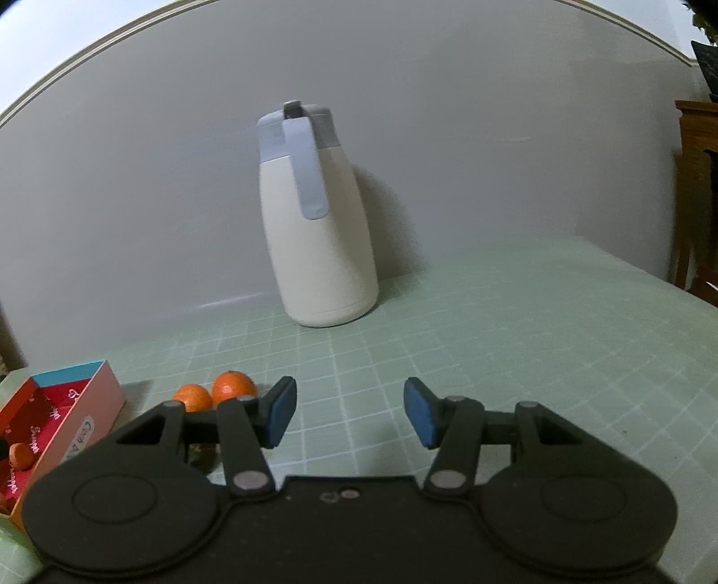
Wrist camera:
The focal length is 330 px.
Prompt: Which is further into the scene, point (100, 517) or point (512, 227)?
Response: Point (512, 227).

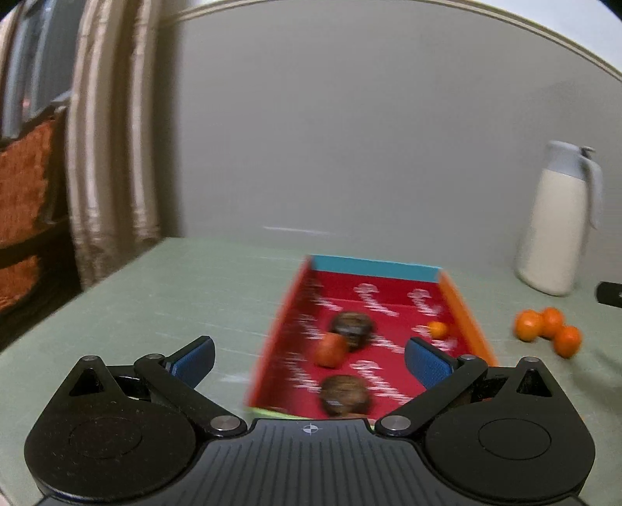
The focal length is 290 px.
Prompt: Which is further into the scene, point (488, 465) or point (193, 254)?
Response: Point (193, 254).

